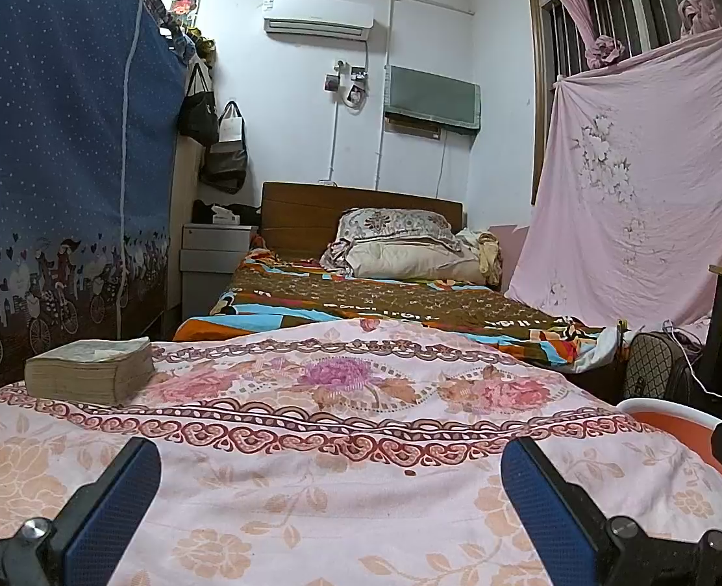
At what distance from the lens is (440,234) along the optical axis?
7.553 feet

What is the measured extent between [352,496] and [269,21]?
303.9 centimetres

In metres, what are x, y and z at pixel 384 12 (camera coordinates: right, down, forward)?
(0.228, -2.183, 2.540)

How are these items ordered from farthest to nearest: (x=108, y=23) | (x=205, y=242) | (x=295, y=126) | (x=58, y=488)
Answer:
(x=295, y=126) > (x=205, y=242) > (x=108, y=23) > (x=58, y=488)

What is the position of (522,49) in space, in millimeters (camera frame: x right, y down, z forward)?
(1047, -1553, 2037)

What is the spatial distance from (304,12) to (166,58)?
4.686 feet

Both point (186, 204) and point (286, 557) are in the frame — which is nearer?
point (286, 557)

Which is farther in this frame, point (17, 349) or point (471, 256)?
point (471, 256)

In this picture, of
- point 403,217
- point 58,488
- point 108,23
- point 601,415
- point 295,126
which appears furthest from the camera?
point 295,126

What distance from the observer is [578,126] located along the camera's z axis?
1.625 meters

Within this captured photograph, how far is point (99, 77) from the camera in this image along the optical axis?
2.800ft

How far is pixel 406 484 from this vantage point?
0.190 m

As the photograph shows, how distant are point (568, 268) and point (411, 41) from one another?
83.63 inches

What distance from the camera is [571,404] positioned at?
303 millimetres

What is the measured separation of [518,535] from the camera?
144 millimetres

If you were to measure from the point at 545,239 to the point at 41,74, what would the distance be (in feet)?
6.790

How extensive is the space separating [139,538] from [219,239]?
7.287 ft

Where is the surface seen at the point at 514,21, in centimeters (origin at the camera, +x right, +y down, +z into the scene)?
(106.3, -184.3, 208.3)

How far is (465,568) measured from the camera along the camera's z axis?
5.06 inches

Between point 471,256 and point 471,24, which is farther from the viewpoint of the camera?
point 471,24

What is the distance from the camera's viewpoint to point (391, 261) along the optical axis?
2192 millimetres

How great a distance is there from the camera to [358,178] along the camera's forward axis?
2.735 m

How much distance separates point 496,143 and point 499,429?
2583mm
